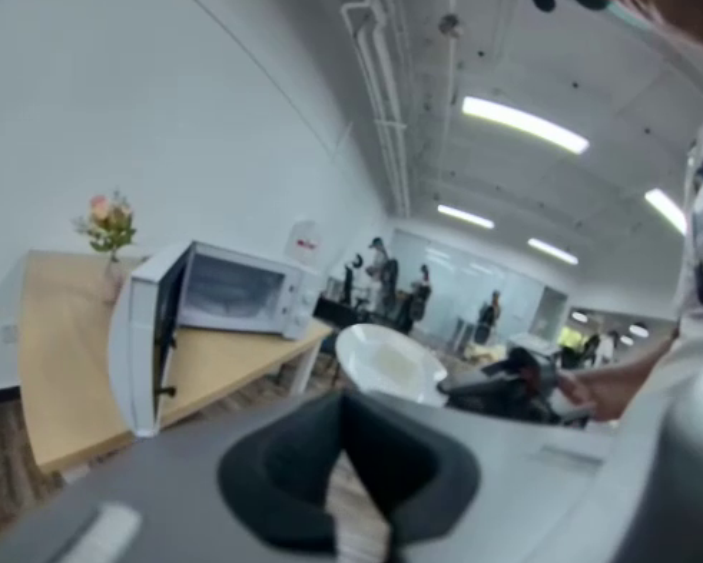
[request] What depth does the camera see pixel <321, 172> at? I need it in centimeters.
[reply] About 218.2cm from the camera.
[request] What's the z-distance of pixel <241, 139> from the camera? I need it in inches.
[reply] It's 45.9in away.
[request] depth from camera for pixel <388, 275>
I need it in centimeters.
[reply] It's roughly 306.4cm from the lens.
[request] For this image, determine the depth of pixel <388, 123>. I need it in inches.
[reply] Looks like 83.5in.
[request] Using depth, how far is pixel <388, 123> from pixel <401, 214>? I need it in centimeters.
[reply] It comes to 313.6cm.
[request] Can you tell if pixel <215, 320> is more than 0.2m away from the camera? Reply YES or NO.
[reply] YES.
